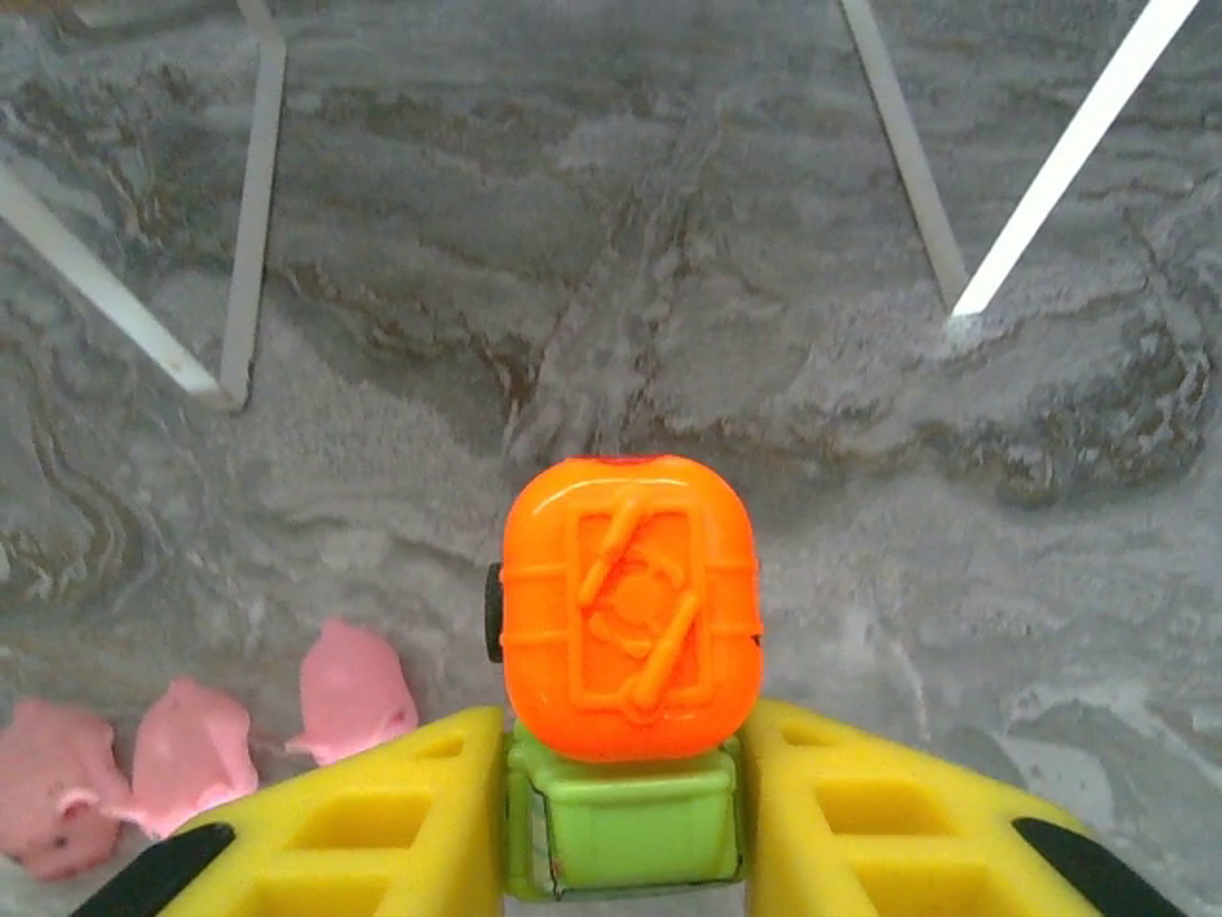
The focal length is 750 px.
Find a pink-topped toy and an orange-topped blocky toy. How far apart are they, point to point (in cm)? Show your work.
Pink-topped toy: at (193, 765), depth ≈ 20.7 cm
Orange-topped blocky toy: at (631, 629), depth ≈ 7.0 cm
Offset across the image ≈ 13.8 cm
Depth offset = 20.7 - 7.0 = 13.7 cm
Straight-line distance = √(offset across the image² + depth offset²) = √(13.8² + 13.7²) = 19.4 cm
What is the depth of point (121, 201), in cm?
32.7
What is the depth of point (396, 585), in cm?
25.1
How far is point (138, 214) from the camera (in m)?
0.323
